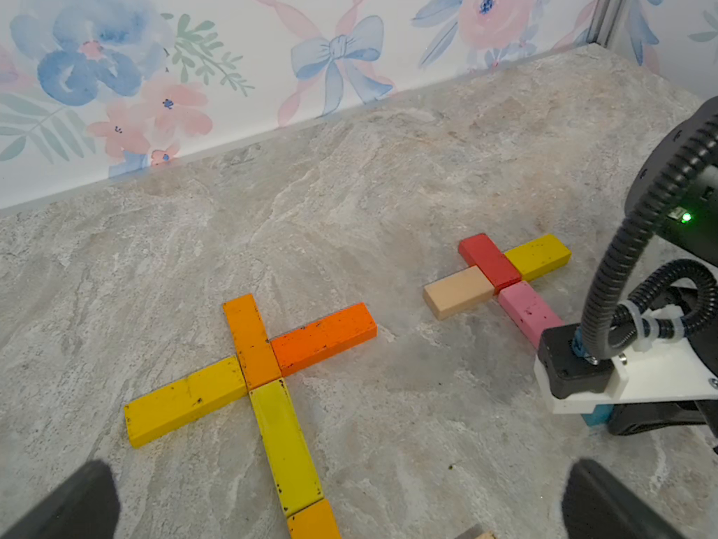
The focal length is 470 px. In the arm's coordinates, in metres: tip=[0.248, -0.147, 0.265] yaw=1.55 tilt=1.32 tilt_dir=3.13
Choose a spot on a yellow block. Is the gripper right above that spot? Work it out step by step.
Yellow block: at (543, 258)
Spot straight below the gripper: below the image
Error right in the image ~ 0.188 m
Error up in the image ~ 0.275 m
Image right, in the arm's axes = (cos(yaw), sin(yaw)) = (cos(1.55), sin(1.55)) = (0.021, 1.000)
Image up, in the arm's axes = (-sin(yaw), cos(yaw)) = (-1.000, 0.021)
Move = error right * image right + error up * image up = 0.188 * (0.021, 1.000) + 0.275 * (-1.000, 0.021) = (-0.271, 0.194) m
Goal = tip + move = (0.248, -0.147) + (-0.271, 0.194) = (-0.023, 0.047) m
Distance to move = sqrt((-0.271)**2 + 0.194**2) = 0.333 m
Lined up (within 0.02 m)? 0.333 >= 0.02, so no
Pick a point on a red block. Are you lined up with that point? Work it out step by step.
Red block: at (487, 261)
Spot straight below the gripper: below the image
Error right in the image ~ 0.133 m
Error up in the image ~ 0.272 m
Image right, in the arm's axes = (cos(yaw), sin(yaw)) = (cos(1.55), sin(1.55)) = (0.021, 1.000)
Image up, in the arm's axes = (-sin(yaw), cos(yaw)) = (-1.000, 0.021)
Move = error right * image right + error up * image up = 0.133 * (0.021, 1.000) + 0.272 * (-1.000, 0.021) = (-0.269, 0.139) m
Goal = tip + move = (0.248, -0.147) + (-0.269, 0.139) = (-0.021, -0.008) m
Distance to move = sqrt((-0.269)**2 + 0.139**2) = 0.303 m
Lined up (within 0.02 m)? 0.303 >= 0.02, so no
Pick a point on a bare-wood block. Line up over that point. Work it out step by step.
Bare-wood block: at (459, 293)
Spot straight below the gripper: below the image
Error right in the image ~ 0.100 m
Error up in the image ~ 0.237 m
Image right, in the arm's axes = (cos(yaw), sin(yaw)) = (cos(1.55), sin(1.55)) = (0.021, 1.000)
Image up, in the arm's axes = (-sin(yaw), cos(yaw)) = (-1.000, 0.021)
Move = error right * image right + error up * image up = 0.100 * (0.021, 1.000) + 0.237 * (-1.000, 0.021) = (-0.235, 0.105) m
Goal = tip + move = (0.248, -0.147) + (-0.235, 0.105) = (0.013, -0.042) m
Distance to move = sqrt((-0.235)**2 + 0.105**2) = 0.257 m
Lined up to begin with (within 0.02 m)? 0.257 >= 0.02, so no
